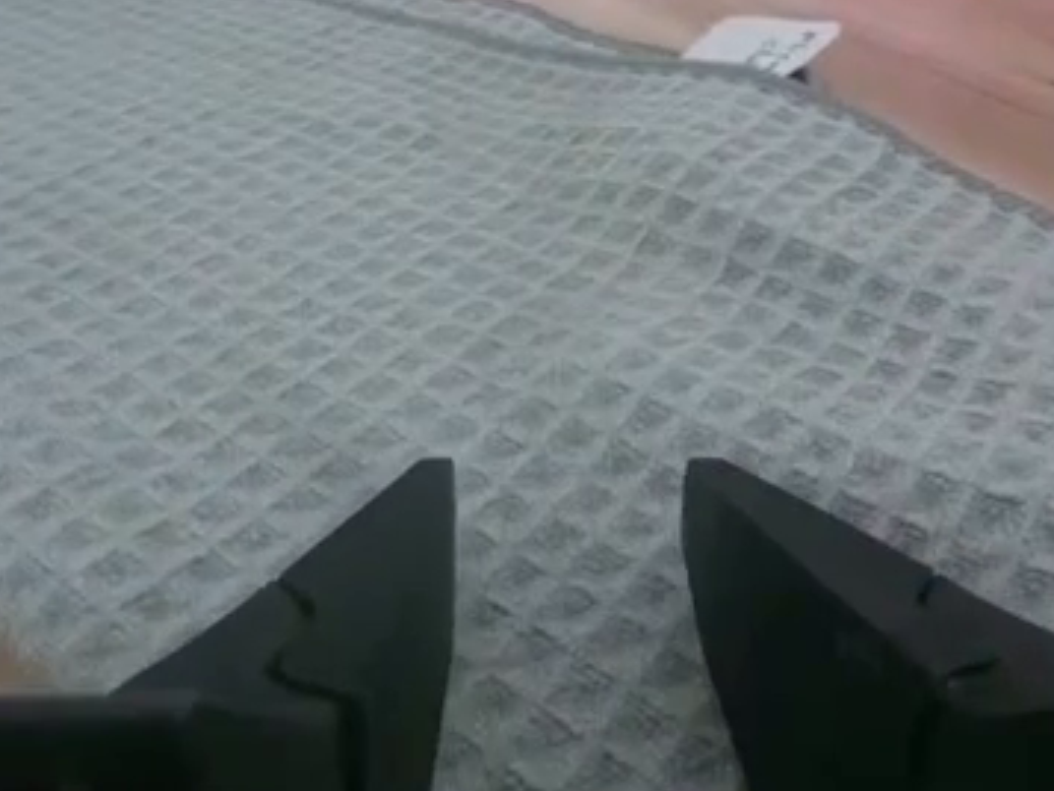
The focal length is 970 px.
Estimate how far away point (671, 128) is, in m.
0.195
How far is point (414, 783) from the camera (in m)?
0.079
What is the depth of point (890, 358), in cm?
14.8
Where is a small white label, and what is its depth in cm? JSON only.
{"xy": [763, 45], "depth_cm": 23.5}
